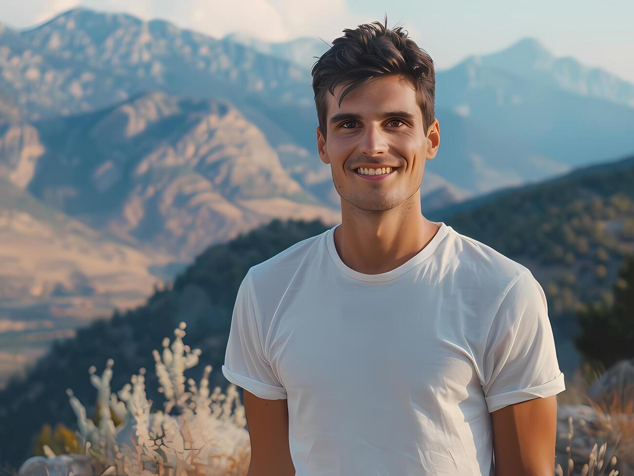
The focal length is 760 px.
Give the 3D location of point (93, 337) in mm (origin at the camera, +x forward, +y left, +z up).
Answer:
(35202, 10454, -4637)

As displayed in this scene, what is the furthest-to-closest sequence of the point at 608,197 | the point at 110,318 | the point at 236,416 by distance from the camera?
the point at 110,318 → the point at 608,197 → the point at 236,416

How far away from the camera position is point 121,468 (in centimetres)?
443

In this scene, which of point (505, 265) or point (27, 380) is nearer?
point (505, 265)

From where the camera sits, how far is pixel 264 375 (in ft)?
7.48

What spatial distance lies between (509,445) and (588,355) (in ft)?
34.6

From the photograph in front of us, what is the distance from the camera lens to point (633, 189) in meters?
31.4

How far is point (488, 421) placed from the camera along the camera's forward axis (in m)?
2.11

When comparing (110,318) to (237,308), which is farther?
(110,318)

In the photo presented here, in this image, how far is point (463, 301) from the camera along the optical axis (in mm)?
2051

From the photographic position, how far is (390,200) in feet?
7.05

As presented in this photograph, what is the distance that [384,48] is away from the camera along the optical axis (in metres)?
2.10

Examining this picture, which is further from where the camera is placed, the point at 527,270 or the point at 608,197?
the point at 608,197

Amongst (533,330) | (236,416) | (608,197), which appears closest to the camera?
(533,330)

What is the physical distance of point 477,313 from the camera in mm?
2033

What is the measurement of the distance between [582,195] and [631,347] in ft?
74.7

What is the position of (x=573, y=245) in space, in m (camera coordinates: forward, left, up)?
(26.21, -8.72, -0.26)

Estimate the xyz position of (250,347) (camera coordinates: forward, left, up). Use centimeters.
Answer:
(231, 20, -33)

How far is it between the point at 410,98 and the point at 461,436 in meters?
0.93

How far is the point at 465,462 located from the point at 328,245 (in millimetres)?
721

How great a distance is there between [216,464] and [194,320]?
84.8 feet

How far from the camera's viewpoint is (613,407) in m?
6.20

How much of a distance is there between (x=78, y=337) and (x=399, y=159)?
37.3 metres
